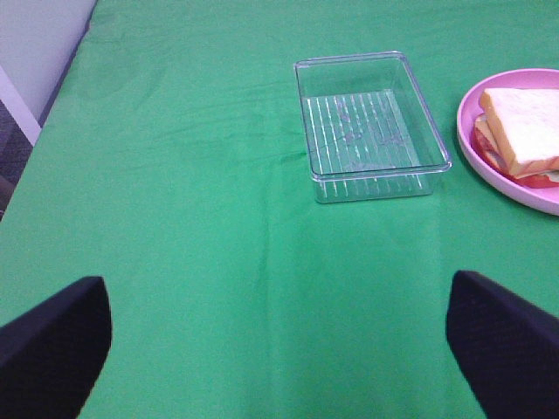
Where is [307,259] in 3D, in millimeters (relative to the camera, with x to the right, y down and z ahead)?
(28, 65, 404)

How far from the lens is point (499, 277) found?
1.260 feet

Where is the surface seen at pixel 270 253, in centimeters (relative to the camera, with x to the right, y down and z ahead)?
(-0.7, 6.0, 41.0)

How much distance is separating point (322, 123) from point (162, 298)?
27.2 cm

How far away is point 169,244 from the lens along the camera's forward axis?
0.422 meters

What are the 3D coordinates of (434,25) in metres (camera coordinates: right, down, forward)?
(0.230, -0.242, 0.638)

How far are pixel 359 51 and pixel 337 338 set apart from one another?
41.1 centimetres

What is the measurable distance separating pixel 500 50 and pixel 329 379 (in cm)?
49.9

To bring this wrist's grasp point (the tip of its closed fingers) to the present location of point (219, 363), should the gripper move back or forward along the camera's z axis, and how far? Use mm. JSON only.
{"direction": "forward", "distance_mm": 228}

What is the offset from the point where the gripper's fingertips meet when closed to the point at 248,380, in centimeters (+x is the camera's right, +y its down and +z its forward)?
(-2.3, 11.7, 21.9)

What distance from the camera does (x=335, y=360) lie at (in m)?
0.346

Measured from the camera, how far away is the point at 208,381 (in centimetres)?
34.1

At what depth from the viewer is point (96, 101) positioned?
22.33 inches

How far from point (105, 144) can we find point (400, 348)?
392mm

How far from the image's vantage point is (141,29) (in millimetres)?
675

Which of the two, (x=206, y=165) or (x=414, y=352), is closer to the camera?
(x=414, y=352)

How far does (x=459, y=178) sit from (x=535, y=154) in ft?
0.235

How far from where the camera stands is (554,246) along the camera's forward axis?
0.400 meters

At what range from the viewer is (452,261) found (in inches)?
15.57

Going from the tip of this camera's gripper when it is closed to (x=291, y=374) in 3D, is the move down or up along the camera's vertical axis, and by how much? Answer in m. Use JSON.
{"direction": "down", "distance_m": 0.113}

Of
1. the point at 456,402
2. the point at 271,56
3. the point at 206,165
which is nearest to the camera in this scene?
the point at 456,402

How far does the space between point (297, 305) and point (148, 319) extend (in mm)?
130

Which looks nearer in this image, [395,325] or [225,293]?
[395,325]

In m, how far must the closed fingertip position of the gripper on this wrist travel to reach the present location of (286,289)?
0.272

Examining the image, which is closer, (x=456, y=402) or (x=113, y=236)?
(x=456, y=402)

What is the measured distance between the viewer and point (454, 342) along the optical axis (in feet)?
0.388

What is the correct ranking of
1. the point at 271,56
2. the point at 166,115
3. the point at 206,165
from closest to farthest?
the point at 206,165, the point at 166,115, the point at 271,56
